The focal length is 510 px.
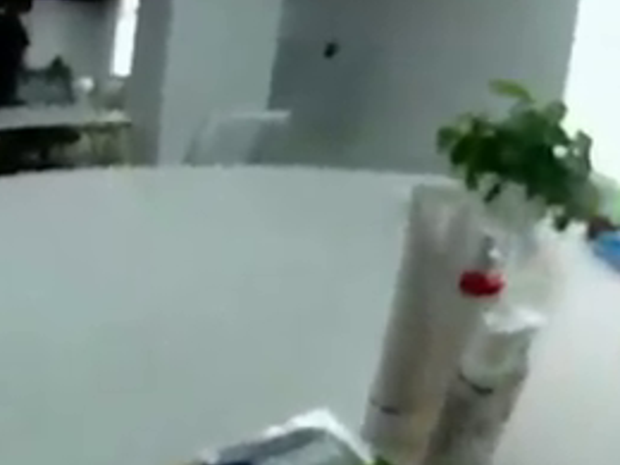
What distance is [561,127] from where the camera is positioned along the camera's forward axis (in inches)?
41.76

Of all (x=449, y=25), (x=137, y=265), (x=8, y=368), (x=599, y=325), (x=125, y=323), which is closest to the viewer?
(x=8, y=368)

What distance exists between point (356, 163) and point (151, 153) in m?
1.359

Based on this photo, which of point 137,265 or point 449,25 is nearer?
point 137,265

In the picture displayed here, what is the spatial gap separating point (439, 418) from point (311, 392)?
0.393 ft

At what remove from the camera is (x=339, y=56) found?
347.3cm

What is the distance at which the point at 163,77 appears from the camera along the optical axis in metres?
2.781

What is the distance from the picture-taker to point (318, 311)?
0.547 meters

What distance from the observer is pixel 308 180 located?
4.123ft

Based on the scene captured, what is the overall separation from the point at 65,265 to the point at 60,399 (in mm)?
270

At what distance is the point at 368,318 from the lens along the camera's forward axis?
54.6 centimetres

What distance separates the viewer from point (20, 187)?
2.983 feet

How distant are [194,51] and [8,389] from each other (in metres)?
2.826

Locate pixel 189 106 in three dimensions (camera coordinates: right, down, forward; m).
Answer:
(-0.702, -0.782, 2.944)

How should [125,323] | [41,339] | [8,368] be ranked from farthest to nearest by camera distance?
[125,323], [41,339], [8,368]

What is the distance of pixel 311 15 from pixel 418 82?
1.144m

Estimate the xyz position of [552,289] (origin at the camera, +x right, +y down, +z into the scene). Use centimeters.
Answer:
(41.3, 7.9, 79.5)

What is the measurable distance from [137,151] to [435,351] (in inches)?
119.67

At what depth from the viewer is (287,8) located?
3.834m

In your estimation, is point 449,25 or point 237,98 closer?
point 449,25

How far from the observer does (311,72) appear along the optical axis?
369.3 cm

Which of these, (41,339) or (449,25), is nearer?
(41,339)

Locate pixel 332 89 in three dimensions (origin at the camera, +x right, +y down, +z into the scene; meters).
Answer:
(0.168, -1.036, 3.553)
